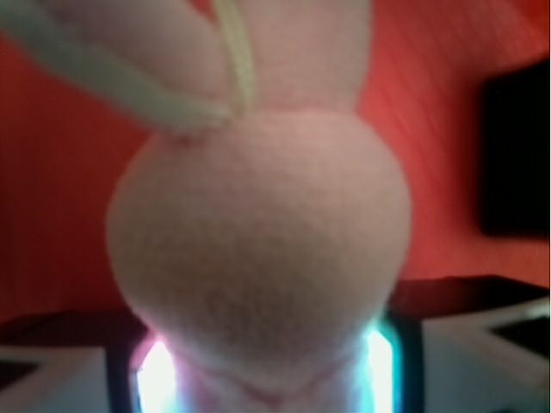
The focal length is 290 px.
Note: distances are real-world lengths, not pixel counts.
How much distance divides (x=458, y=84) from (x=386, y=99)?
0.073 feet

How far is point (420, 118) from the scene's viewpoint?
67mm

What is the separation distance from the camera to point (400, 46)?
6.3 centimetres

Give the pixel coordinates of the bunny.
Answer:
(258, 232)

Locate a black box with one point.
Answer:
(516, 155)

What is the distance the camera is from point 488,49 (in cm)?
6.9

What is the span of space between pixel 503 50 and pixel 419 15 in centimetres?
3.0

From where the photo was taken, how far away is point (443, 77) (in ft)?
0.219

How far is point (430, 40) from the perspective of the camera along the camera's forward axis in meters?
0.065

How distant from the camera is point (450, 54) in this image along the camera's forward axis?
6.6 centimetres

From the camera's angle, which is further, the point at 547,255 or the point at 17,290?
the point at 547,255

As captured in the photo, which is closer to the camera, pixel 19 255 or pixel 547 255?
pixel 19 255

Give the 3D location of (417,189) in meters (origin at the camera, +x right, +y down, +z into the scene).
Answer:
(0.038, -0.005, 0.069)

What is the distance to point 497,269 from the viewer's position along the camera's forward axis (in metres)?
0.079

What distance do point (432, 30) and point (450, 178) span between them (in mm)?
37

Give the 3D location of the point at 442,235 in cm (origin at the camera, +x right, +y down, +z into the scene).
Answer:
(4.8, 0.6, 7.3)

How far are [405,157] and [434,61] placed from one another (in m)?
0.025

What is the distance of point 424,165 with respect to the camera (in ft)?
0.225
